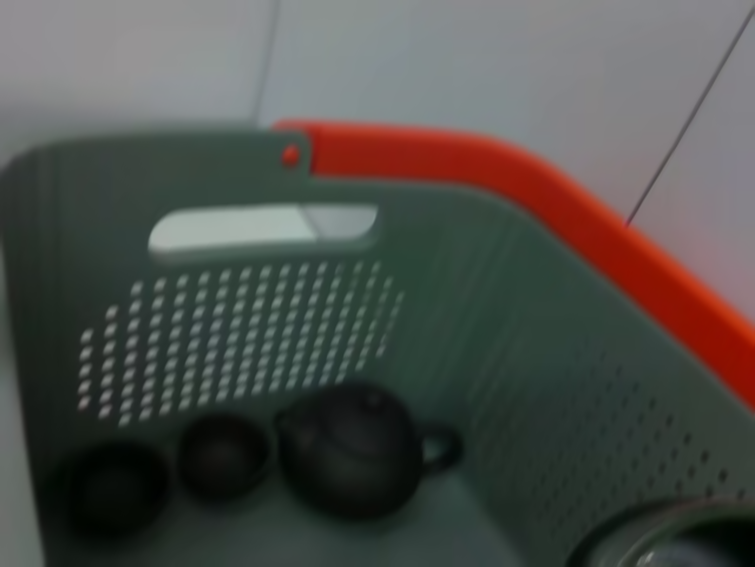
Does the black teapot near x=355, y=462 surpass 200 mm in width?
No
